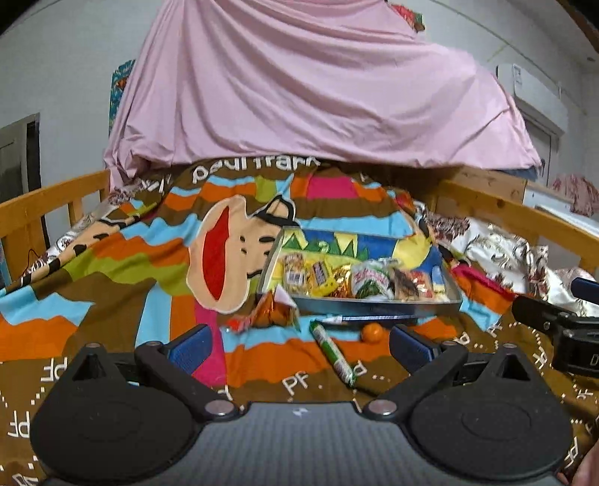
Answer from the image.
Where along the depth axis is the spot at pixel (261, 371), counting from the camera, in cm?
29.5 cm
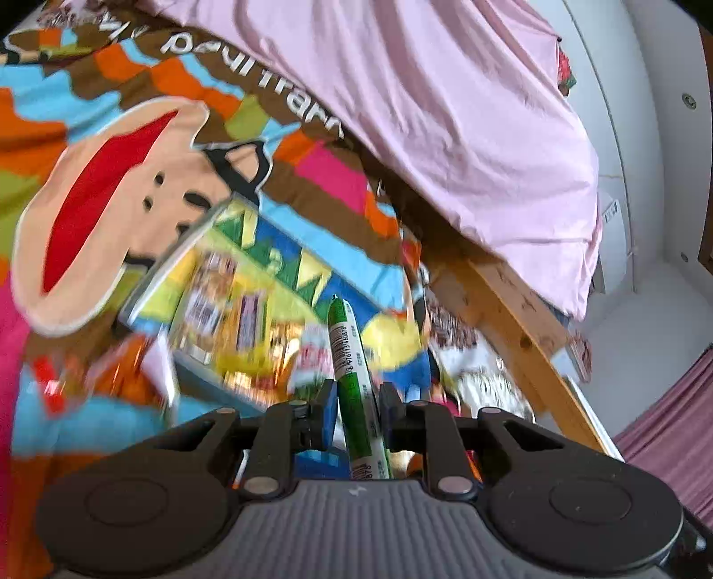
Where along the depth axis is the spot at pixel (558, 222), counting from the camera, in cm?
71.9 cm
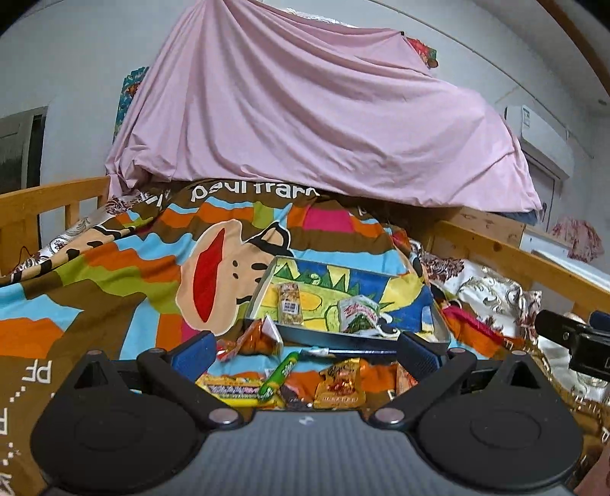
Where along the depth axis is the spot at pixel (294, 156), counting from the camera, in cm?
83.8 cm
